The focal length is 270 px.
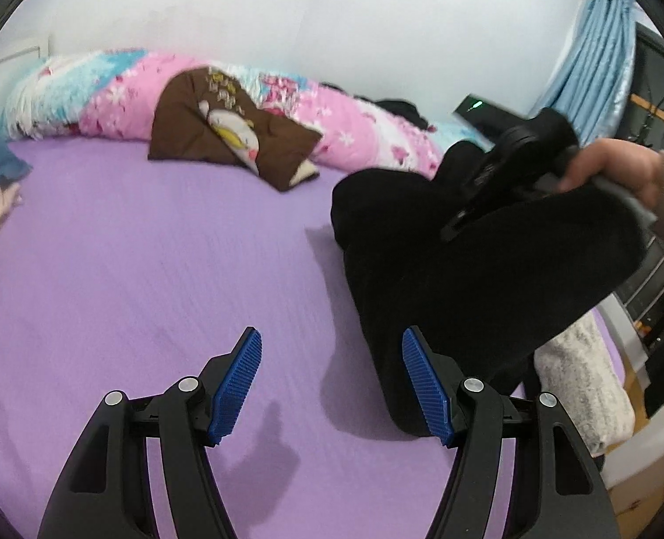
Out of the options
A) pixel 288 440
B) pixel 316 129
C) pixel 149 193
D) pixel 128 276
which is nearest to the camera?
pixel 288 440

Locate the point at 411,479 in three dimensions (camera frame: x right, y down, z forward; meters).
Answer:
(0.094, 0.247, 0.238)

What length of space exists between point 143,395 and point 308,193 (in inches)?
20.60

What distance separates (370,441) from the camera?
0.265 m

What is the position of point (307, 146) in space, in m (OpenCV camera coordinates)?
(-0.059, -0.302, 0.617)

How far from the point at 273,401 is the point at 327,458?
86mm

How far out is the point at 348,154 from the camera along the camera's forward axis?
733 millimetres

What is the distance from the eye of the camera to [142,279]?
11.70 inches

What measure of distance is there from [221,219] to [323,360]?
291 mm

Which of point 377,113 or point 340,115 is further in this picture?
point 377,113

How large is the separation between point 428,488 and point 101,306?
45.8 cm

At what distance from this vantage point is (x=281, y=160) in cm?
55.7

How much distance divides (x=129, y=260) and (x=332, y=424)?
342mm

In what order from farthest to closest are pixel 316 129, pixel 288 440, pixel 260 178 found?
1. pixel 316 129
2. pixel 260 178
3. pixel 288 440

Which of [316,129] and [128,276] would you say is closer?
[128,276]

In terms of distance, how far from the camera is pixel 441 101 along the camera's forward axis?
1102mm

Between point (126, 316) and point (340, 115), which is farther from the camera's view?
point (340, 115)

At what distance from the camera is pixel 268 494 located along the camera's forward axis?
7.33 inches

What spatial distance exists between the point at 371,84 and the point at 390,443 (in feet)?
4.104

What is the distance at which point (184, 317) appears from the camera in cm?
29.1

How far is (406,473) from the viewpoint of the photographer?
0.243 meters

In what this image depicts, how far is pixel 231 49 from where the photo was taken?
71.3 centimetres

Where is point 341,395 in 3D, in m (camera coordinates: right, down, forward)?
(0.012, 0.149, 0.298)
